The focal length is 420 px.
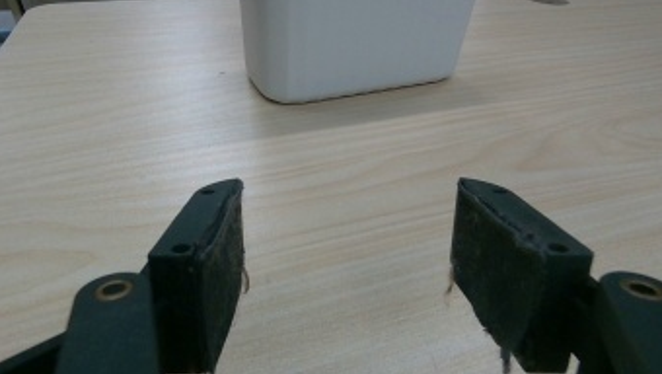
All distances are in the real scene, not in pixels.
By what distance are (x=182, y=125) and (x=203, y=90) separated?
0.145 feet

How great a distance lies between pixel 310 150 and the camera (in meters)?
0.223

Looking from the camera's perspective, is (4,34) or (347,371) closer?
(347,371)

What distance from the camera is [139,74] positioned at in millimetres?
278

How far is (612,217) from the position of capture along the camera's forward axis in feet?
0.663

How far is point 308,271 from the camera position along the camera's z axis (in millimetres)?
160

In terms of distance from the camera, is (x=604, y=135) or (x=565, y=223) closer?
(x=565, y=223)

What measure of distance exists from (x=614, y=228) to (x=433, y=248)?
0.292ft

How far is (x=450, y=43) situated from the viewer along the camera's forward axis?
27.5 centimetres

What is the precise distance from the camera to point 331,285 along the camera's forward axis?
0.156m

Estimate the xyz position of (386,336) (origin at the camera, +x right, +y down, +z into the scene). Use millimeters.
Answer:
(18, 49, 142)

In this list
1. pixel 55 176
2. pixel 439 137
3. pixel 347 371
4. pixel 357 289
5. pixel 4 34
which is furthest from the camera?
pixel 4 34

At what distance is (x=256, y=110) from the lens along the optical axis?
0.827 feet

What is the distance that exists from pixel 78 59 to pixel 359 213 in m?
0.240

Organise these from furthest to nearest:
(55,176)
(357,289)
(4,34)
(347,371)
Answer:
1. (4,34)
2. (55,176)
3. (357,289)
4. (347,371)

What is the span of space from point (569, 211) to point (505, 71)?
0.164m

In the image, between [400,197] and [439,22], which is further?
[439,22]

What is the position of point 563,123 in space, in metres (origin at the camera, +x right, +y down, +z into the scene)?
(0.147, -0.040, 0.271)

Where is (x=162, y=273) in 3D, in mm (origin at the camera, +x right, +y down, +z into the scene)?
(-27, 14, 67)

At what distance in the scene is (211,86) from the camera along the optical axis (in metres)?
0.270

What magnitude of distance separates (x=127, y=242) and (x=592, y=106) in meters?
0.302

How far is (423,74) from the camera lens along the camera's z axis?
282 mm

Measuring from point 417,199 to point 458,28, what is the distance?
0.134 m
